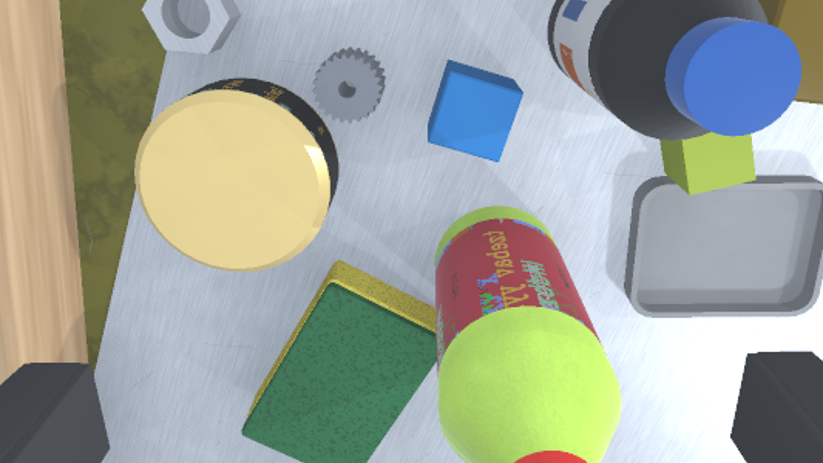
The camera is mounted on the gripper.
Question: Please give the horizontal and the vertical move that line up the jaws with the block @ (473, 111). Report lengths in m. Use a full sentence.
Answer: Getting the TCP in line with the block @ (473, 111) takes 0.023 m to the right and 0.009 m up.

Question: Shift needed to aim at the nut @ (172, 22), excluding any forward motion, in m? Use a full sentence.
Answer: Relative to where the gripper currently aims, the nut @ (172, 22) lies 0.107 m to the left and 0.043 m up.

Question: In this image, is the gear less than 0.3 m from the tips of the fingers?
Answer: yes

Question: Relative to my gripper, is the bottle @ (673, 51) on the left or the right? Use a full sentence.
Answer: Measured against the claw, the bottle @ (673, 51) lies right.

